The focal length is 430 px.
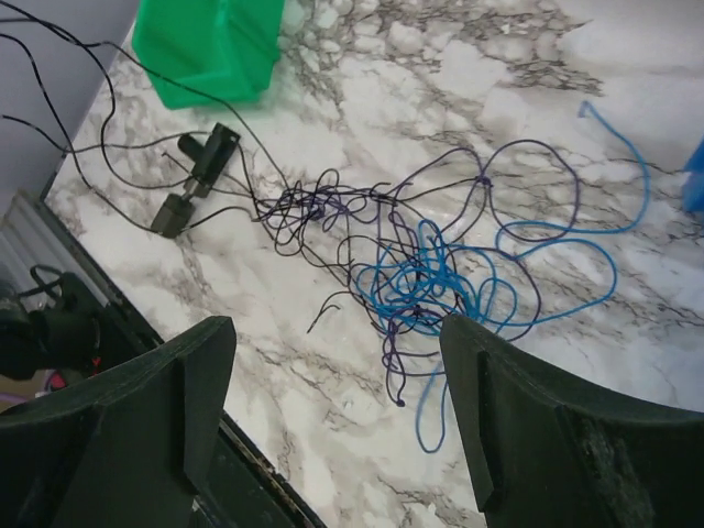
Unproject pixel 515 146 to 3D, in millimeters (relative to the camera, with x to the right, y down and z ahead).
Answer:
(116, -87, 312)

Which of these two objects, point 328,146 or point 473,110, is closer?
point 473,110

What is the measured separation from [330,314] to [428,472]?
14.0 cm

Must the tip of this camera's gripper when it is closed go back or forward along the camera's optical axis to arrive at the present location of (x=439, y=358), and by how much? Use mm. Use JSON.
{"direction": "forward", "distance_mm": 166}

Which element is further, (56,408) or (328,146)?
(328,146)

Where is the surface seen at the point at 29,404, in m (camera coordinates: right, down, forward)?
(-0.055, 0.023, 0.072)

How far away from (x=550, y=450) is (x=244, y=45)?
1.351 feet

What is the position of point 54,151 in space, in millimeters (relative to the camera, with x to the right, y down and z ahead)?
(-435, -167, 618)

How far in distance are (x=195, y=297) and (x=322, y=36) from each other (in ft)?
0.925

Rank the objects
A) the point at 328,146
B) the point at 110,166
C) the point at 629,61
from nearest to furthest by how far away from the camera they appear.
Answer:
the point at 629,61
the point at 328,146
the point at 110,166

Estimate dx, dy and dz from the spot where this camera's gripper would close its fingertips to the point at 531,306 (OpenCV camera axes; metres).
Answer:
(0.126, 0.007, 0.143)

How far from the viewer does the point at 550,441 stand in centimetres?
6.8

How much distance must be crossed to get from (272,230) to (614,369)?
290 millimetres

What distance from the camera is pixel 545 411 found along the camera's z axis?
0.230 ft

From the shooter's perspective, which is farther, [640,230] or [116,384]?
[640,230]

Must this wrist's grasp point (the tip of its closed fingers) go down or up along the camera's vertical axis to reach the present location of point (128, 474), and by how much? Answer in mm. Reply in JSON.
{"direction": "down", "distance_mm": 19}

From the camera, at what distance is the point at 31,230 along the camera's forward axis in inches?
23.16

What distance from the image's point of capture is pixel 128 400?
0.079m

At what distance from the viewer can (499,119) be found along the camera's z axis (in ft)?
1.050

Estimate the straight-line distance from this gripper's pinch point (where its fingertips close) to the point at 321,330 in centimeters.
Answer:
21.7

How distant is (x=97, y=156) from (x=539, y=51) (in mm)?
518

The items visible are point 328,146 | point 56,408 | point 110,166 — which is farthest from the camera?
point 110,166

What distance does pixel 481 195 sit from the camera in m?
0.318

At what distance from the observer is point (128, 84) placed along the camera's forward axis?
1.762 ft

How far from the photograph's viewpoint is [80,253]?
1.747 ft

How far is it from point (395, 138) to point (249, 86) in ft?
0.477

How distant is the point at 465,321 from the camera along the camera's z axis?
0.417 feet
